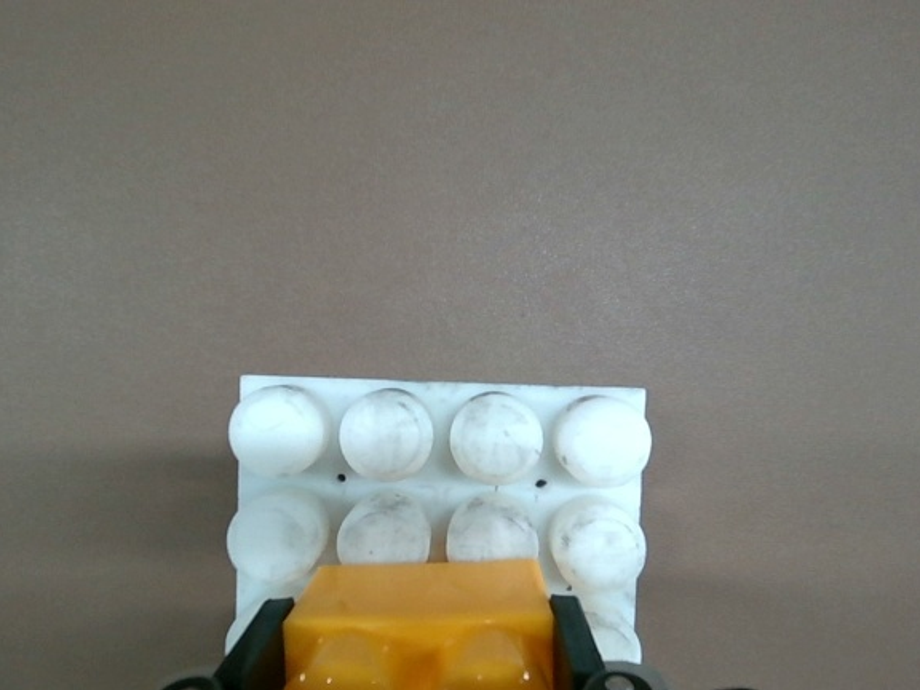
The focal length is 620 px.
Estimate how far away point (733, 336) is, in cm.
20.1
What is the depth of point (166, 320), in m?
0.197
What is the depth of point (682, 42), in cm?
19.6
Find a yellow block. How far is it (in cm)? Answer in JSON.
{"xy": [404, 654], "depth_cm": 12.8}
